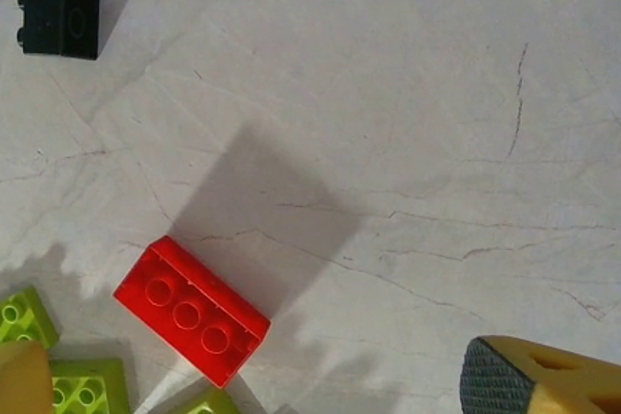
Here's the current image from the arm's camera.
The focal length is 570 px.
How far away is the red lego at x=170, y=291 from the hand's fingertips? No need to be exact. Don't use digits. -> Sixteen centimetres
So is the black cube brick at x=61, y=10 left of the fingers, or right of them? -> Left
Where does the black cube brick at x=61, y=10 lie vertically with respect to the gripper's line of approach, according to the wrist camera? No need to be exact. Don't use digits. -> Two centimetres up
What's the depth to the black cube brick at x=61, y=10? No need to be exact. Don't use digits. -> Twenty-four centimetres
